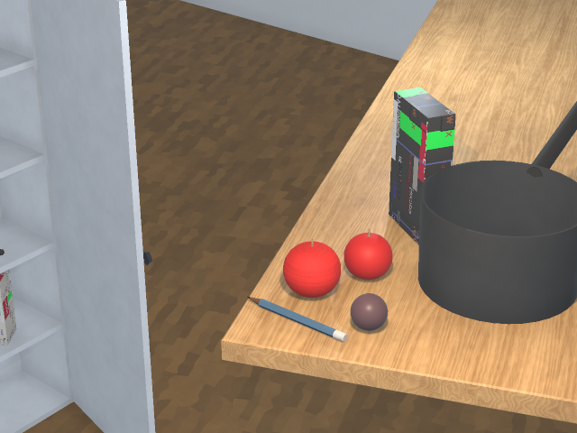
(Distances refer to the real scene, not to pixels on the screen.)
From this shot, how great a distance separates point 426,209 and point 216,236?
6.892 feet

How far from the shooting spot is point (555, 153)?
148.1 cm

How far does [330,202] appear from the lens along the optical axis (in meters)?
1.618

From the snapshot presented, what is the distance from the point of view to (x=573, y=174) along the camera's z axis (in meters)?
1.695

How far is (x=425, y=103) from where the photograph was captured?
1.465 meters

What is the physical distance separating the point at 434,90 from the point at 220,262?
142.1 cm

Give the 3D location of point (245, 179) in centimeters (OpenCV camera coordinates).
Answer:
(-13.7, -11.7, 375.4)

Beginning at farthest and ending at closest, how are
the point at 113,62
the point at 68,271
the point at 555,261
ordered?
the point at 68,271
the point at 113,62
the point at 555,261

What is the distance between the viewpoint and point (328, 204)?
5.292ft

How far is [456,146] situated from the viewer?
178.1 cm

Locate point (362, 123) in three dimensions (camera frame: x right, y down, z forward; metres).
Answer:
(0.118, -0.148, 1.860)

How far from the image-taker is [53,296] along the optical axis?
8.529 feet

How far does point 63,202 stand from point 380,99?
80.2cm

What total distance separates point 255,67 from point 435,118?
3268mm

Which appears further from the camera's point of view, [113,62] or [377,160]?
[113,62]

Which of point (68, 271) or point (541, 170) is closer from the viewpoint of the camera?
point (541, 170)

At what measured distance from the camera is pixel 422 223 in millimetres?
1380

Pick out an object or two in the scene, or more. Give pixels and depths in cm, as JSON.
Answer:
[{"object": "ball", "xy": [369, 312], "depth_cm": 131.0}, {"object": "pencil", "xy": [300, 318], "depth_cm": 134.3}]
